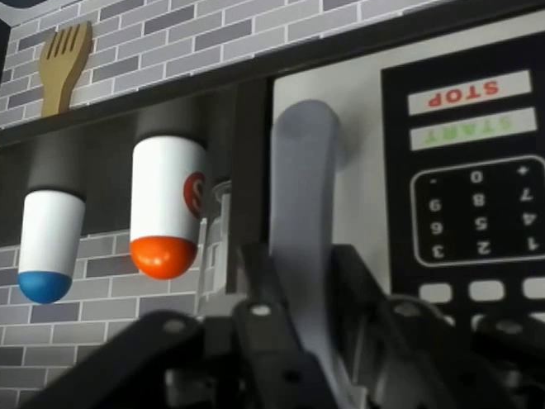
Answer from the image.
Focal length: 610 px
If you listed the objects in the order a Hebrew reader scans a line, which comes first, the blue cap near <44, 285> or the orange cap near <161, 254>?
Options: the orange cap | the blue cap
the orange cap

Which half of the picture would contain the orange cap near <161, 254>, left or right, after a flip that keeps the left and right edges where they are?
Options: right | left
left

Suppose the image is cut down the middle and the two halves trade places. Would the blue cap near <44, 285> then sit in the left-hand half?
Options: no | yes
no

